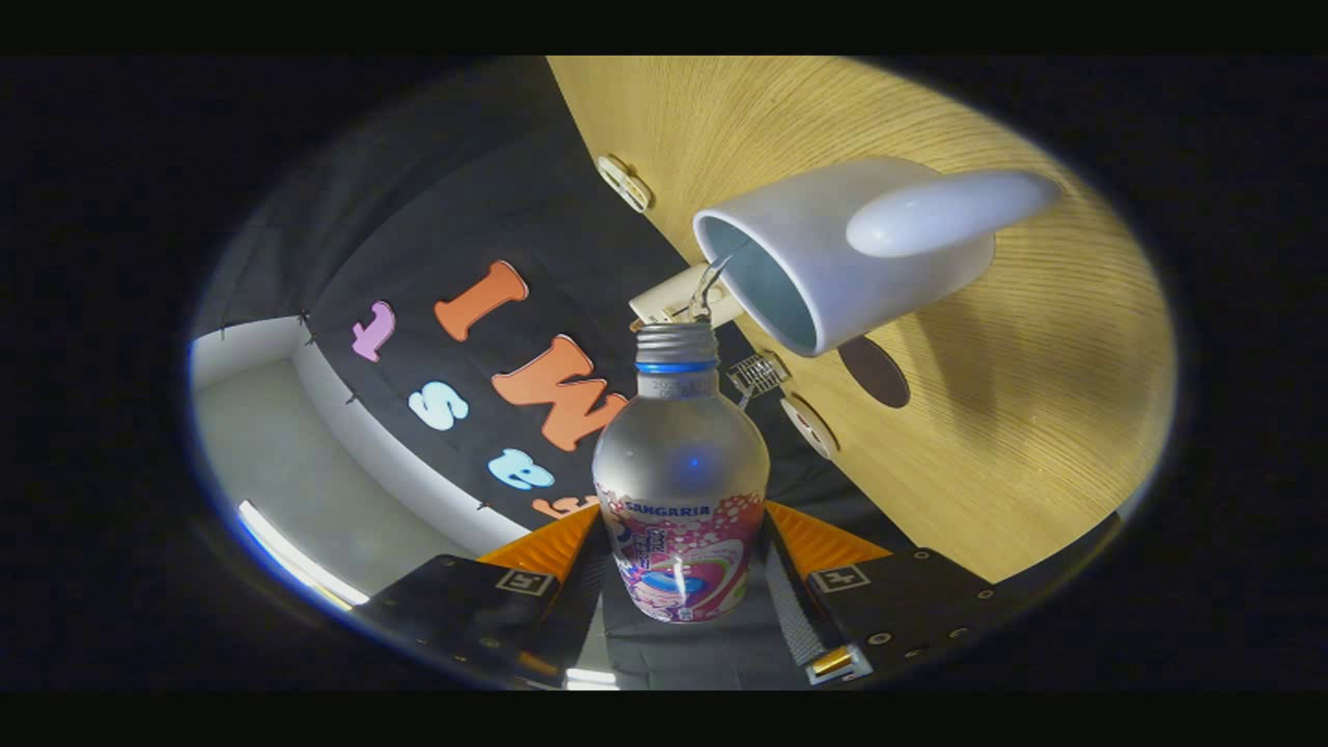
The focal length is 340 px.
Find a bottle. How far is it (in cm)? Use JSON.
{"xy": [680, 468], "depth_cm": 9.5}
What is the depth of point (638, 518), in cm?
9.9
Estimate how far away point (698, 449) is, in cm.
9.7
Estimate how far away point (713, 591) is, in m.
0.107
